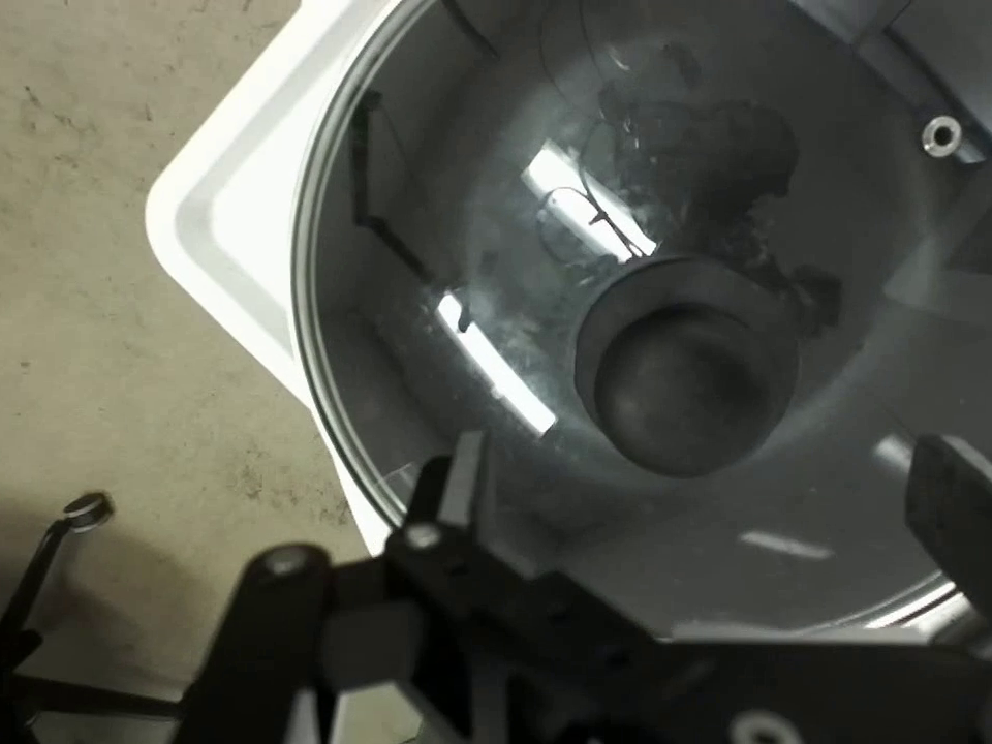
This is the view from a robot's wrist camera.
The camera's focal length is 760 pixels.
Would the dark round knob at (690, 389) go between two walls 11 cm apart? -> yes
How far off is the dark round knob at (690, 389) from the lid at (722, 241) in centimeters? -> approximately 13.4 cm
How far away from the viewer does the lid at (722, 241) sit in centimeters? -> approximately 29.7 cm
